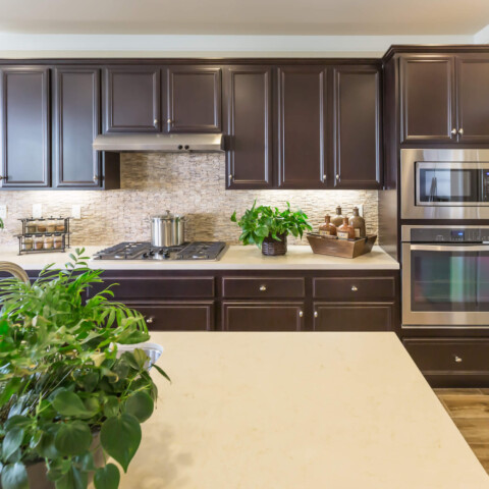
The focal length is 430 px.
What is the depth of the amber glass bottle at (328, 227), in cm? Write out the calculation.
Edge pixels: (327, 214), (327, 235)
Actual size ≈ 15.7 cm
Apparent size = 235 - 214 = 21 px
Distance = focal length · actual size / apparent size = 430 · 15.7 / 21 = 321.5 cm
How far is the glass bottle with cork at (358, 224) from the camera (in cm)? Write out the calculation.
Edge pixels: (353, 208), (365, 237)
Actual size ≈ 23.1 cm
Apparent size = √((365 - 353)² + (237 - 208)²) = 31 px
Distance = focal length · actual size / apparent size = 430 · 23.1 / 31 = 320.4 cm
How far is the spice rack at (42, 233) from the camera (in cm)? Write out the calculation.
Edge pixels: (15, 235), (69, 235)
Actual size ≈ 40.5 cm
Apparent size = 69 - 15 = 54 px
Distance = focal length · actual size / apparent size = 430 · 40.5 / 54 = 322.5 cm
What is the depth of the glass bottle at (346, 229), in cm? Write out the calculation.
Edge pixels: (345, 216), (345, 239)
Actual size ≈ 16.2 cm
Apparent size = 239 - 216 = 23 px
Distance = focal length · actual size / apparent size = 430 · 16.2 / 23 = 302.9 cm
